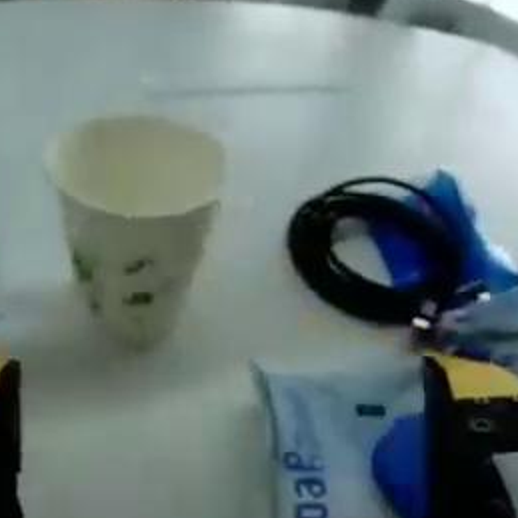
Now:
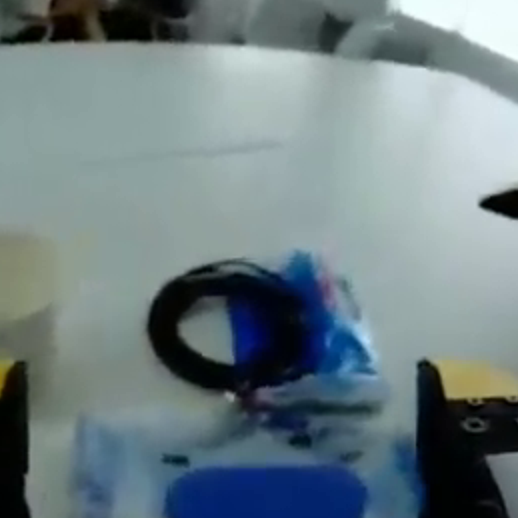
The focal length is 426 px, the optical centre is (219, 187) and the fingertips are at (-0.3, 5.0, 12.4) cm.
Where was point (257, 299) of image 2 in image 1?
[403, 219]
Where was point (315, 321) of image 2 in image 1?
[466, 241]
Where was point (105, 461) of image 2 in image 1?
[300, 421]
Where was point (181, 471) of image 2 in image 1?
[380, 423]
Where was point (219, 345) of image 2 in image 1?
[375, 268]
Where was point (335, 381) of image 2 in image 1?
[509, 302]
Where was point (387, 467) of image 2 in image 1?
out of view
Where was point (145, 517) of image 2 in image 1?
[356, 491]
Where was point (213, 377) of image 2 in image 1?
[382, 303]
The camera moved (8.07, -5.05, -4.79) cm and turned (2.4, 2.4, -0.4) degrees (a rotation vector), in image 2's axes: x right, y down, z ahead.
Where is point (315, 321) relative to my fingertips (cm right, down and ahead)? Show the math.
In image 1: (466, 241)
Lens distortion: too large to triangulate
Depth by eye: about 29.7 cm
Right of the camera: about 7.0 cm
Down from the camera: about 9.9 cm
Offset = (right, down, depth) - fingertips = (7.0, 9.9, 29.7) - (-0.3, 5.0, 12.4) = (7.3, 4.9, 17.3) cm
If I closed now, would that point be between the fingertips? no
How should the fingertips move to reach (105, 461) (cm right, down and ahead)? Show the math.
In image 1: (300, 421)
Lens distortion: too large to triangulate
Depth by eye: about 18.0 cm
Right of the camera: about -5.9 cm
Down from the camera: about 14.1 cm
Offset = (right, down, depth) - fingertips = (-5.9, 14.1, 18.0) - (-0.3, 5.0, 12.4) = (-5.6, 9.1, 5.6) cm
If I closed now, would that point be between the fingertips? no
